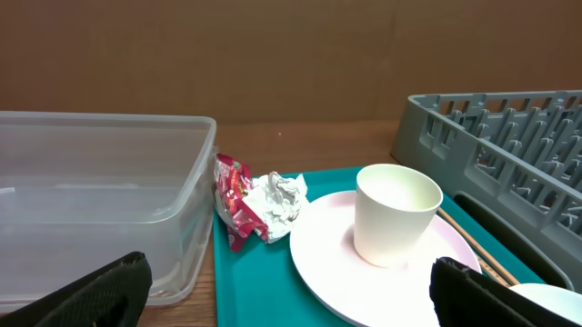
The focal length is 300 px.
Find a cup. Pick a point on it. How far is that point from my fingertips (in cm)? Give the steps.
Where the fingertips would meet: pixel (288, 268), depth ≈ 9.5 cm
Cup: pixel (396, 213), depth ≈ 24.5 cm
Ahead = object depth - fingertip depth = 24.5 - 9.5 = 15.0 cm
Right of the fingertips ≈ 8.8 cm
Down from the fingertips ≈ 0.8 cm
Total distance = √(ahead² + right² + down²) = √(15.0² + 8.8² + 0.8²) = 17.4 cm
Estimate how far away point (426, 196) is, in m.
0.279
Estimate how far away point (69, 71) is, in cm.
51.7
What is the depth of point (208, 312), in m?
0.252
